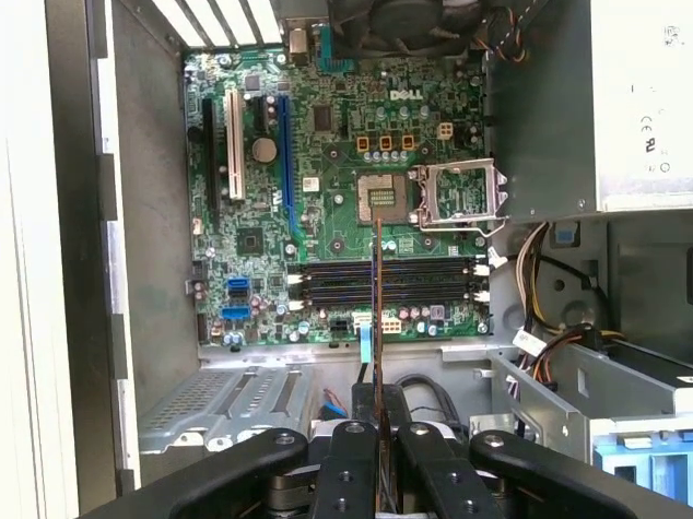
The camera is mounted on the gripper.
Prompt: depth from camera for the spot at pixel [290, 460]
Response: around 10.4 cm

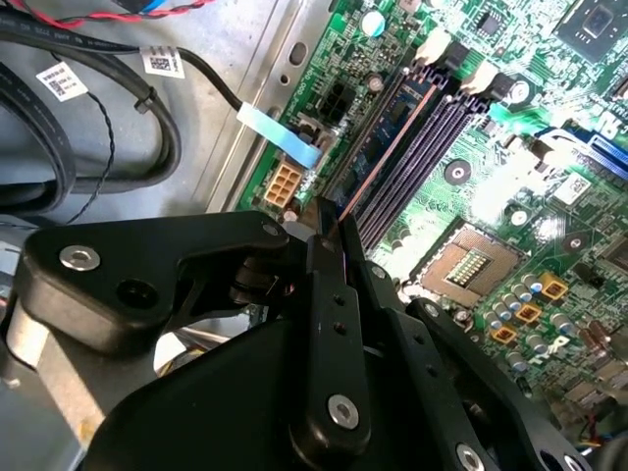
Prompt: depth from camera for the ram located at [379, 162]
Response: around 16.4 cm

